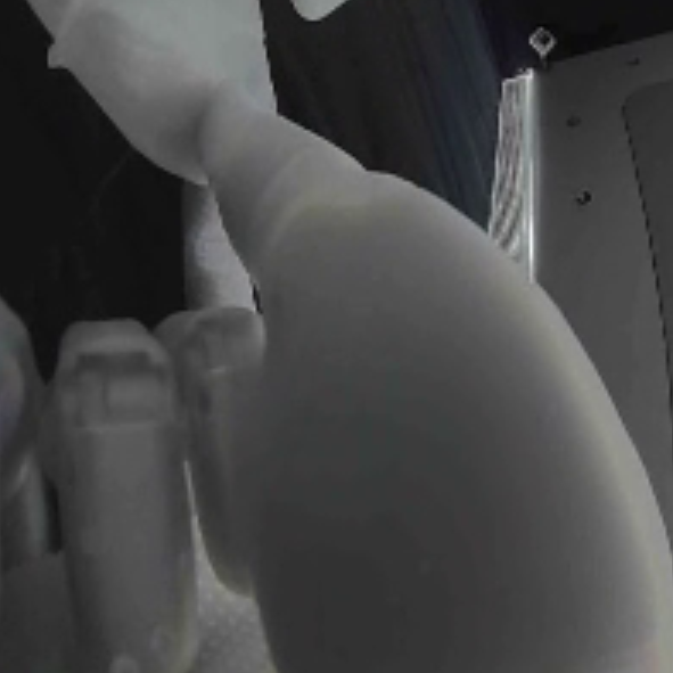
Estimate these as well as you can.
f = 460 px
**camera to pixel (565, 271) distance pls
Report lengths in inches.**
76.1 inches.

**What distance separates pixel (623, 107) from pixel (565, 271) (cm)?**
101.0 centimeters.

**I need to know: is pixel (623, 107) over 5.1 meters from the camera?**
No.

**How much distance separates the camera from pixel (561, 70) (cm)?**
264.9 centimeters.

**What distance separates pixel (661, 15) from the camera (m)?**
2.172 meters.

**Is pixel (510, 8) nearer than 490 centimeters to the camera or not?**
Yes.

